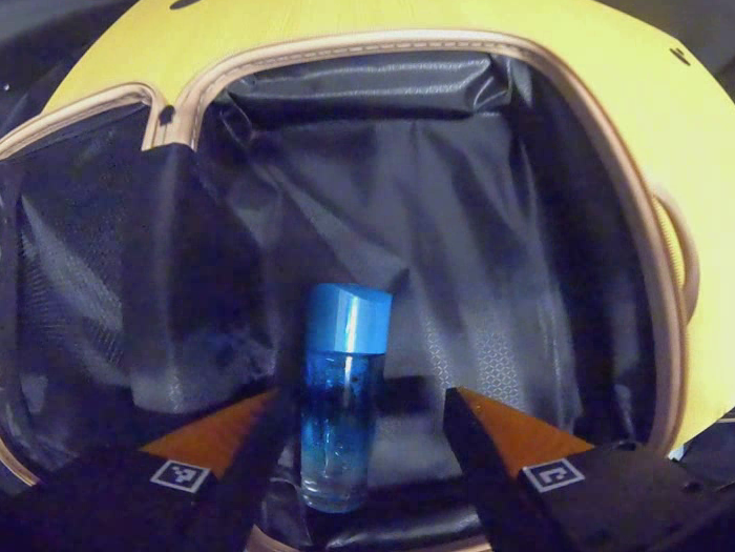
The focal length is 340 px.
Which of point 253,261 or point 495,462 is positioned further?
point 253,261

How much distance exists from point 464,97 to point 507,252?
4.68 inches

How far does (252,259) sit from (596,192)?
194 millimetres

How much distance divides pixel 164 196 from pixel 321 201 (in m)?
0.096

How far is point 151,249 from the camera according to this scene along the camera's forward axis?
0.410 ft

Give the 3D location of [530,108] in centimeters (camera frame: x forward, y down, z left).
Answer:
(17.5, -11.9, -10.5)

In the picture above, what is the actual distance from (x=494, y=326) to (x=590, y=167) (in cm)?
11.5

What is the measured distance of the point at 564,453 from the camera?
3.12 inches

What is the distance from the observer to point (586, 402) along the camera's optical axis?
162 mm

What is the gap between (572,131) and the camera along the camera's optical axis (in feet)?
0.492

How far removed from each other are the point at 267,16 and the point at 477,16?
229 millimetres

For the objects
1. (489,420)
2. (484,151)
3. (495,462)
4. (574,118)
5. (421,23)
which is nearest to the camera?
(495,462)

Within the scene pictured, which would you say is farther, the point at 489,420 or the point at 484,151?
the point at 484,151

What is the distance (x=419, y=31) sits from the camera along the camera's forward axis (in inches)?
5.99

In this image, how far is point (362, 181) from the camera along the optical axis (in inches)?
7.96

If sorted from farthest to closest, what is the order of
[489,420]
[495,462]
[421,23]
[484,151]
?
[421,23] → [484,151] → [489,420] → [495,462]

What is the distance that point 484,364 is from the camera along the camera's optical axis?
18.0cm

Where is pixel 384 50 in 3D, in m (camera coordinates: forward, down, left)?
(0.160, -0.150, -0.010)

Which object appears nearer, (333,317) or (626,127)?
(333,317)

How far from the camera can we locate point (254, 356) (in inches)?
6.69

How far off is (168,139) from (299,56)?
0.093m

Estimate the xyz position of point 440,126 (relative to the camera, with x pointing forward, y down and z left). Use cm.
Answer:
(20.6, -11.3, -4.9)

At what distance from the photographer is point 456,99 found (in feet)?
0.621
